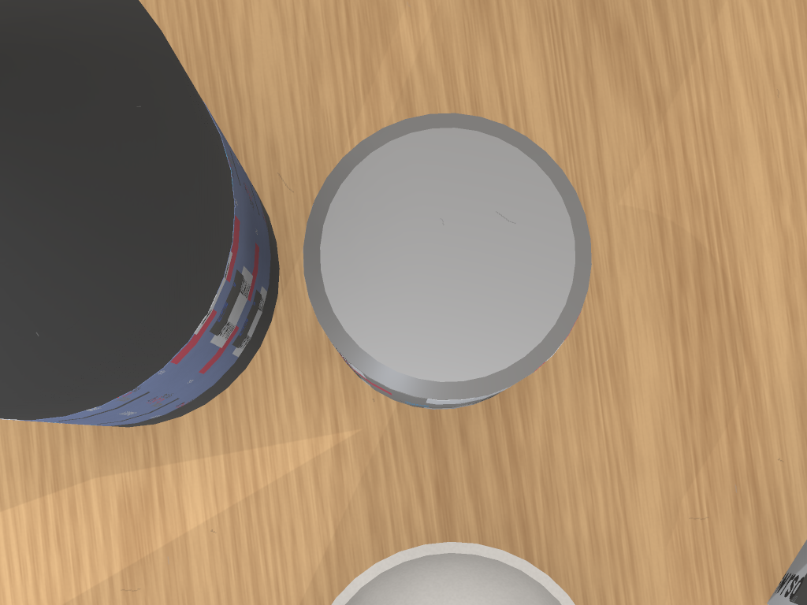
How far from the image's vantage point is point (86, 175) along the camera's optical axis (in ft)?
1.10

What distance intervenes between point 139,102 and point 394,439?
0.26 m

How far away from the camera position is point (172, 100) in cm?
35.8

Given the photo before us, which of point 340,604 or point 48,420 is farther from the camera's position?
point 340,604

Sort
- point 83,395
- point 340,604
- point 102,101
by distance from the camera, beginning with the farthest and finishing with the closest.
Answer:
1. point 340,604
2. point 83,395
3. point 102,101

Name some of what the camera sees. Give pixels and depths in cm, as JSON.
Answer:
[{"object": "can", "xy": [446, 259], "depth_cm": 47.1}]

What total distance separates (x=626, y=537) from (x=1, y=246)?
30.2 centimetres

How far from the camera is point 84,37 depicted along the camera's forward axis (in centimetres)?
34.2

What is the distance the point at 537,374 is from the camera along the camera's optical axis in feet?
1.94

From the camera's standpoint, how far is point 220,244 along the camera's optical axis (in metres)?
0.42

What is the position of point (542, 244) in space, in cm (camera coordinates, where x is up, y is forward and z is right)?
(1.3, 47.1, 3.2)

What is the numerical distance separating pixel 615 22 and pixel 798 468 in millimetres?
138

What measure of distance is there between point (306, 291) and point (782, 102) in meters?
0.15

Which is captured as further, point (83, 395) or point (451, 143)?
point (451, 143)

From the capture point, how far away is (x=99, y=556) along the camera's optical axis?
588 millimetres

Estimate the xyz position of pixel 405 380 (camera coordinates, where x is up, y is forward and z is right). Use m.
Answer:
(-0.018, 0.471, 0.000)

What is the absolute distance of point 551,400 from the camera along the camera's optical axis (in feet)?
1.94

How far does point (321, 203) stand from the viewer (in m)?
0.47
